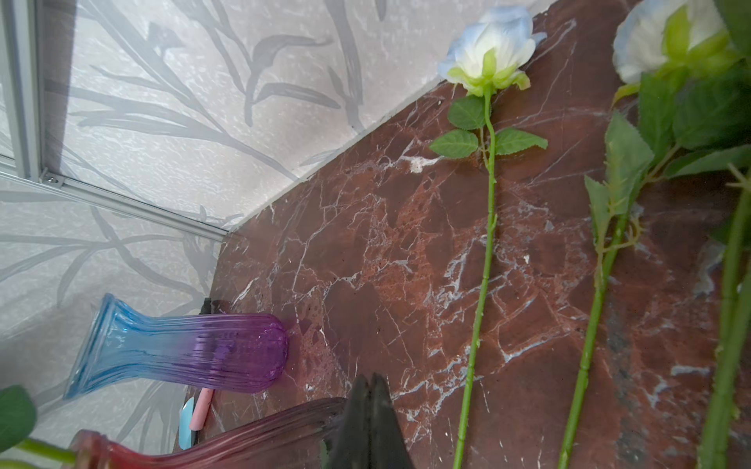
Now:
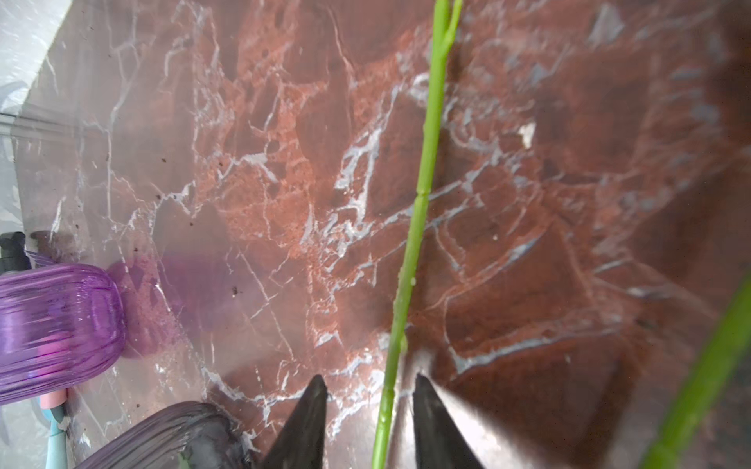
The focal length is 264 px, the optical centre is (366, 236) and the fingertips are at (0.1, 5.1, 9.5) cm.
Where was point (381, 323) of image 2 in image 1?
[466, 340]
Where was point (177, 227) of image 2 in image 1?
[344, 295]
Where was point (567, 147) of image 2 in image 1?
[541, 264]
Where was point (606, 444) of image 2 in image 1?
[574, 388]
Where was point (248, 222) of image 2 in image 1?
[393, 292]
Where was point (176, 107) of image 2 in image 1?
[356, 236]
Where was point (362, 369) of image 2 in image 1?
[455, 367]
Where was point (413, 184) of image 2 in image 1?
[481, 274]
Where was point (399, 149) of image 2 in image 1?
[475, 261]
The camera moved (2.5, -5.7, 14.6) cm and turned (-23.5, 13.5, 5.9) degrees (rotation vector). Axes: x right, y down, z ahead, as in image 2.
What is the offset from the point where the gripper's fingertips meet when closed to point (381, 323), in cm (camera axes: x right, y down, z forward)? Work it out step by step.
In image 1: (466, 340)
Lens distortion: small
Corrected for the turn = (466, 340) rotated by (23.5, -13.5, -5.9) degrees = (399, 218)
Shift in y = 218 - 323 = -105 px
Pixels from centre = 218 - 236 = -18 px
Depth = (focal length * move down - pixels from centre * move ahead) / shift = (264 * (-5.7) - (-18) * 14.6) / (-105) = (-1504.8 - (-262.8)) / (-105) = -1242 / (-105) = 11.8 cm
Right of the camera ~ 0.7 cm
Down from the camera ~ 3.6 cm
From the fingertips = (right, down, depth) - fingertips = (0.7, 3.6, 11.8) - (0.1, 5.1, 9.5) = (0.6, -1.5, 2.3) cm
Between the fingers? no
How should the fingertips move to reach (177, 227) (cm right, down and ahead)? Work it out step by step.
In image 1: (344, 295)
Lens distortion: small
Corrected for the turn = (344, 295) rotated by (23.5, -13.5, -5.9) degrees = (279, 190)
Shift in x = 279 - 177 = 102 px
Pixels from centre = 279 - 366 = -87 px
Depth = (focal length * move right - pixels from centre * move ahead) / shift = (264 * 2.5 - (-87) * 14.6) / 102 = (660 - (-1270.2)) / 102 = 1930.2 / 102 = 18.9 cm
Right of the camera = (x - centre x) * depth / focal length = (177 - 366) * 18.9 / 264 = -13.5 cm
Down from the camera = (y - centre y) * depth / focal length = (227 - 236) * 18.9 / 264 = -0.6 cm
From the fingertips = (right, down, depth) - fingertips = (-13.5, -0.6, 18.9) - (0.1, 5.1, 9.5) = (-13.6, -5.7, 9.4) cm
Between the fingers? no
